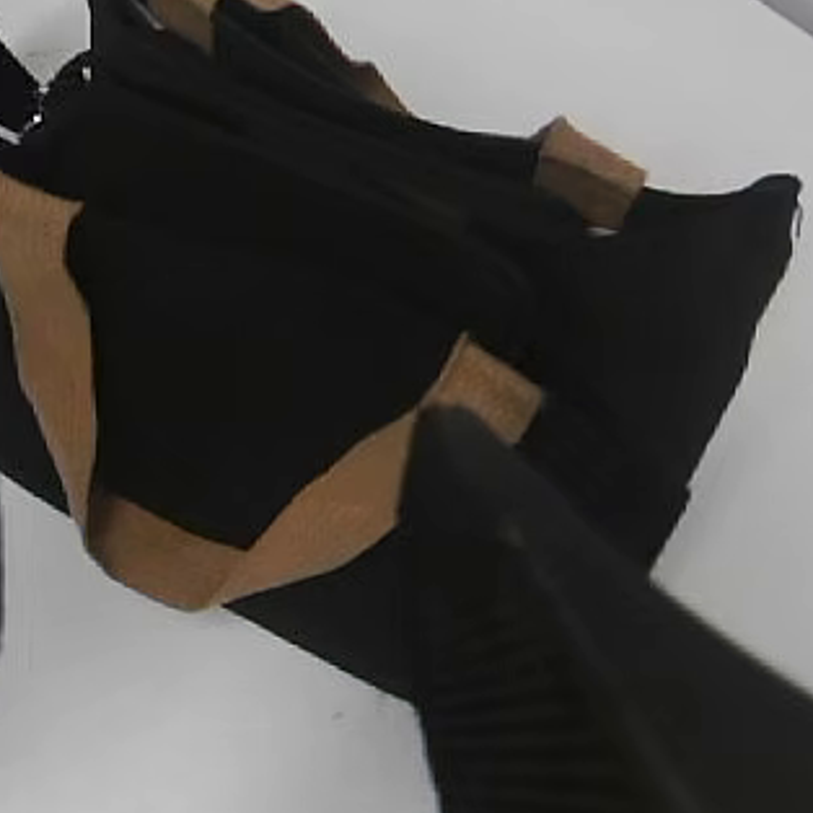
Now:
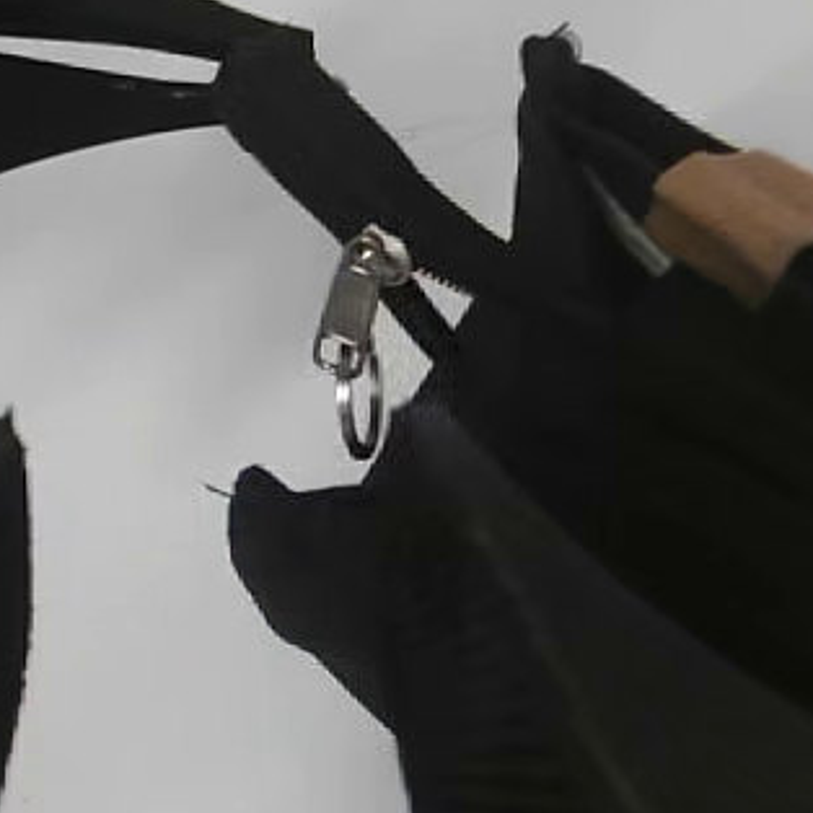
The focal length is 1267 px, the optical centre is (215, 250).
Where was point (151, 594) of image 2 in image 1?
out of view
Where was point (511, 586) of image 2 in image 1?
on the gripper
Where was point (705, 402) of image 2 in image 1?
[169, 83]
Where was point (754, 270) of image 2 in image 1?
[199, 10]
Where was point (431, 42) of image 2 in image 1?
[57, 0]
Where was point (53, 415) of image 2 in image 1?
out of view
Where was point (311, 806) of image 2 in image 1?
out of view
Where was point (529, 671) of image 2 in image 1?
on the gripper
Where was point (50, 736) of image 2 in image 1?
out of view
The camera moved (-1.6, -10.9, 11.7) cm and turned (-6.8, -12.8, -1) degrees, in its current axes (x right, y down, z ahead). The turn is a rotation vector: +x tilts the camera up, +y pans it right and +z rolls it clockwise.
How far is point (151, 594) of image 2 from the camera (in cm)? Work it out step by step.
In image 1: out of view, so can't triangulate
Estimated depth ≈ 41.1 cm
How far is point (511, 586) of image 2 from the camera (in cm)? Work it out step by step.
In image 1: it moves with the camera, so can't triangulate
Estimated depth ≈ 8.7 cm
